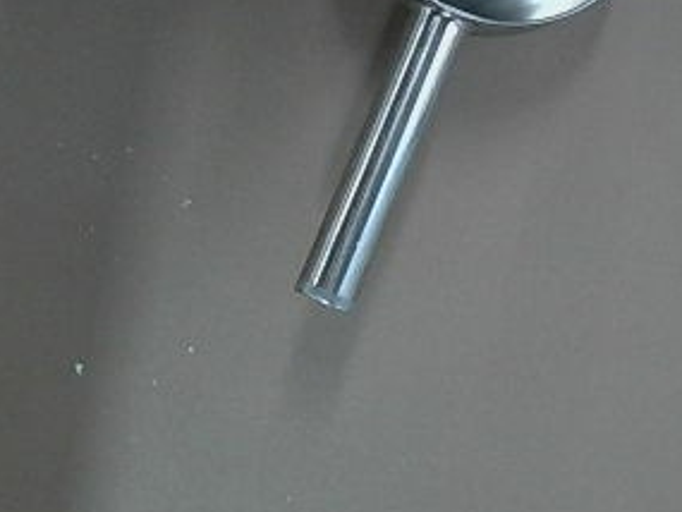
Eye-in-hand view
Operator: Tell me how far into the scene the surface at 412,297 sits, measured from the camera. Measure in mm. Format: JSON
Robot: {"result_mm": 380}
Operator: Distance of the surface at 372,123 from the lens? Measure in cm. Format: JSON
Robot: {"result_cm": 32.6}
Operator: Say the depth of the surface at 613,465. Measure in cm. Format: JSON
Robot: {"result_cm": 38.6}
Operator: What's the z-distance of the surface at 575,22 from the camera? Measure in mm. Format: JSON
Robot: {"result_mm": 371}
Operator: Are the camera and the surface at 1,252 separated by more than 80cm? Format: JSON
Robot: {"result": false}
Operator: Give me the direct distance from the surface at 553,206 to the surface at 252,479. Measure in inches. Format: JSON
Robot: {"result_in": 5.5}
